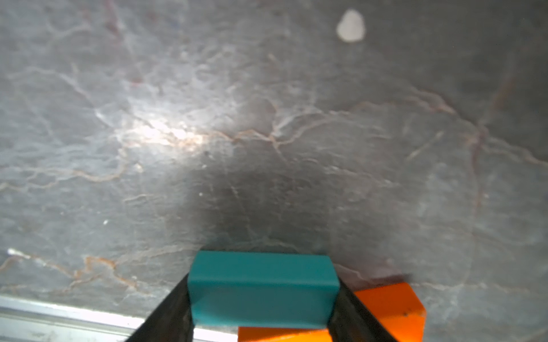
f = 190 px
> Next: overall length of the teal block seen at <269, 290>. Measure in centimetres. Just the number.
6.0
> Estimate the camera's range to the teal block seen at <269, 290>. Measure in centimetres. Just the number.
7.7
